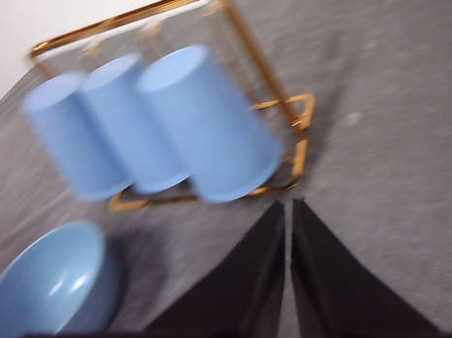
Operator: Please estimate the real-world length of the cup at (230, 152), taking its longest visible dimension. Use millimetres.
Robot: 124 millimetres
